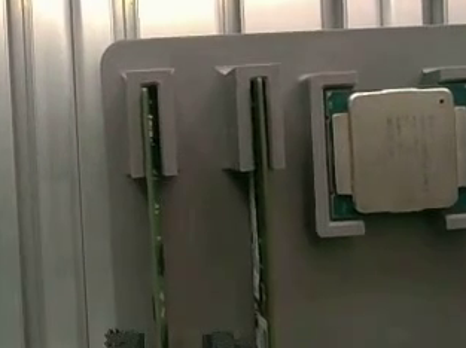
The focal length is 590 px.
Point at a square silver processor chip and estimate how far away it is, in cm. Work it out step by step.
Pixel: (404, 130)
Edges: (401, 89), (406, 211)
Size in the image = √((406 - 401)² + (211 - 89)²) = 122 px
True size ≈ 4.3 cm
Depth = focal length × true size / size in the image = 590 × 4.3 / 122 = 20.8 cm
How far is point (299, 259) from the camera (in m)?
0.22
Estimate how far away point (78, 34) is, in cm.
22.4
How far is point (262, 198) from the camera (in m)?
0.19
